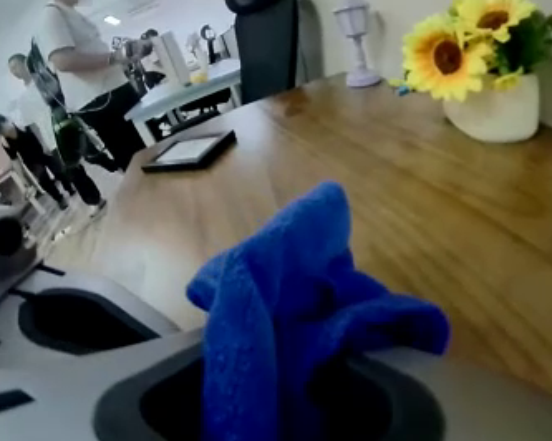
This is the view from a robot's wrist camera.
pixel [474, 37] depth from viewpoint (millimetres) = 154
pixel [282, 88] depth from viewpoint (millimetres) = 719
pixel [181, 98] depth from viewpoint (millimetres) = 1172
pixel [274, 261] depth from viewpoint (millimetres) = 90
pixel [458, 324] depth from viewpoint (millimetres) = 124
